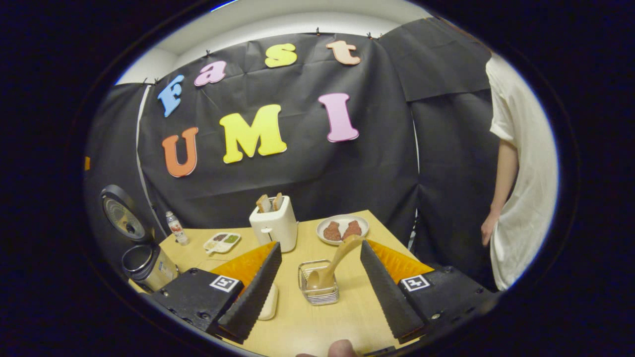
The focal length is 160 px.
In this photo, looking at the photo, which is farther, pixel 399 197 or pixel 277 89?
pixel 399 197

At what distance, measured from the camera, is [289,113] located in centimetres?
74.8

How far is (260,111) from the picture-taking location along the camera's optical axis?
28.64 inches

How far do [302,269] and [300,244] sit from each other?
0.22 meters

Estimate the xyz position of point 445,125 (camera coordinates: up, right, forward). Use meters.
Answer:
(0.329, 0.641, 0.560)

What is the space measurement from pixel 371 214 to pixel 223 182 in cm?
76.8

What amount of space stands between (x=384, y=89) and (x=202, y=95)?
111.4 cm

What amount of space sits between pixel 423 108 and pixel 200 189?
1.37 metres

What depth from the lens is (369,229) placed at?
555 mm

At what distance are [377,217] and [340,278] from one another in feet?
1.99

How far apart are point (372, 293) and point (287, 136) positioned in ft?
2.63

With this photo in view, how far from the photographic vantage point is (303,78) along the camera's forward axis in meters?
0.71

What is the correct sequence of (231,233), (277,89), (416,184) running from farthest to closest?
1. (416,184)
2. (277,89)
3. (231,233)

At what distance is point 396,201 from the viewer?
86.1 cm

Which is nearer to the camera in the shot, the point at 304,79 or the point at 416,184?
the point at 304,79

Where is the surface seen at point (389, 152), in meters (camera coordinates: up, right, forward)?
(0.189, 0.390, 0.811)

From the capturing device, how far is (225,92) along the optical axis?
651mm

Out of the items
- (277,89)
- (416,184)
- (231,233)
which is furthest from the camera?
(416,184)

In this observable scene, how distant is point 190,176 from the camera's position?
2.261 ft

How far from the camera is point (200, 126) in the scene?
654mm

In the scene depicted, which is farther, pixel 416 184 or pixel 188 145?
pixel 416 184

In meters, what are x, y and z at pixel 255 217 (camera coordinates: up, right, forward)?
(-0.128, -0.206, 0.468)

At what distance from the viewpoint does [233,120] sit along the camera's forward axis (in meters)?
0.71
